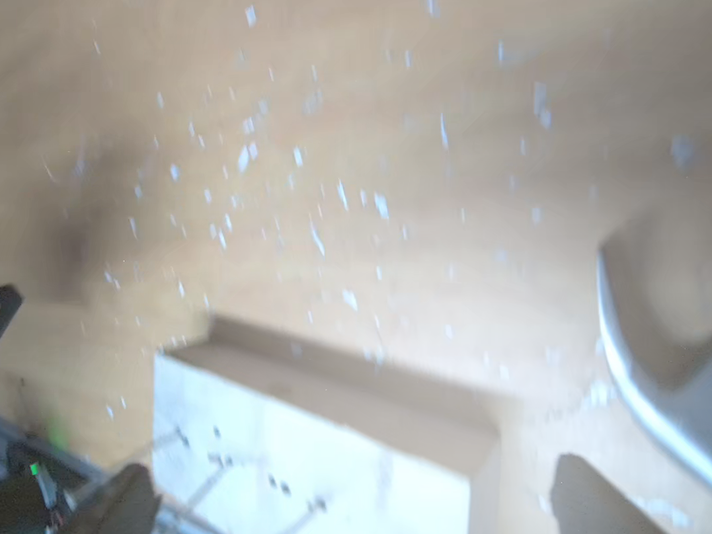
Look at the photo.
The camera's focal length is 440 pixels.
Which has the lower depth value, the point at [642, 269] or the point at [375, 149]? The point at [642, 269].
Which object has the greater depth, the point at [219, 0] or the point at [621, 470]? The point at [219, 0].
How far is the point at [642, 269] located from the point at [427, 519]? About 11.9 cm.
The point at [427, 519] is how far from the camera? About 18.1 cm.
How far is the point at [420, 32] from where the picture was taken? About 20.1 cm.
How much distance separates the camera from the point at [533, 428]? About 19.3 cm.
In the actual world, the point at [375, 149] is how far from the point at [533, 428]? About 13.7 cm.
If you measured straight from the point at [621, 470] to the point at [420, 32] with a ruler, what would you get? About 18.9 cm.
